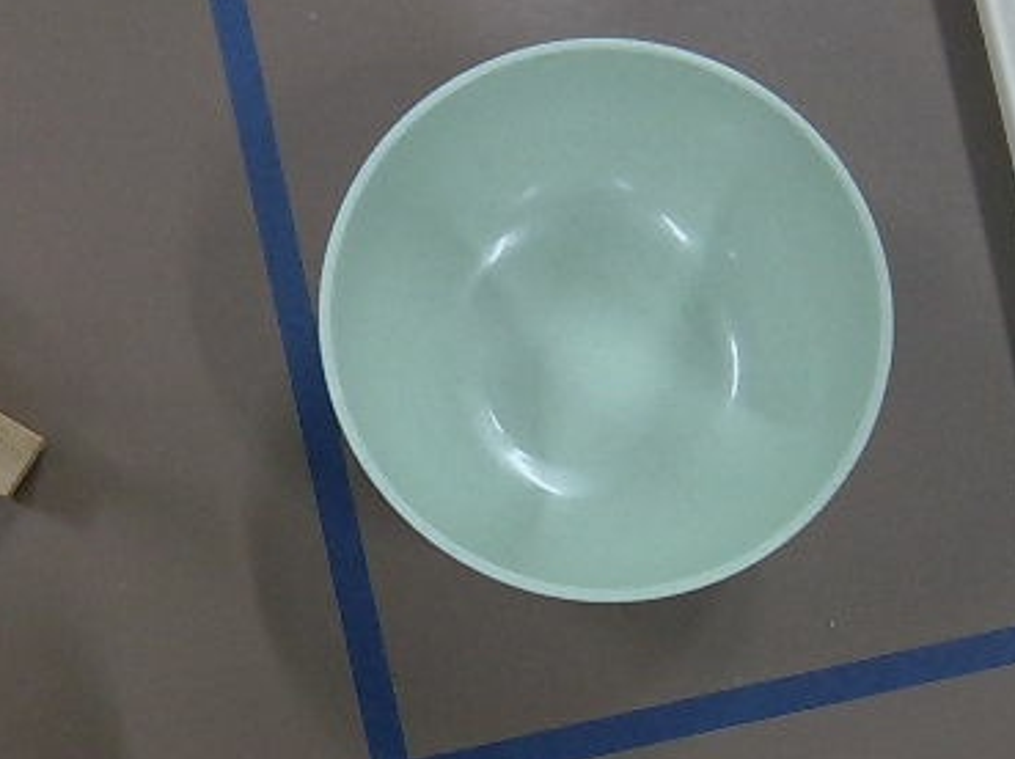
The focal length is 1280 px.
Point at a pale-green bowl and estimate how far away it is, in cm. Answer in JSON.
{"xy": [606, 284], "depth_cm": 34.3}
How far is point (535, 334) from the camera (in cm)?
34.3
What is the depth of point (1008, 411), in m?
0.354
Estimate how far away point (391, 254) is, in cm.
31.7
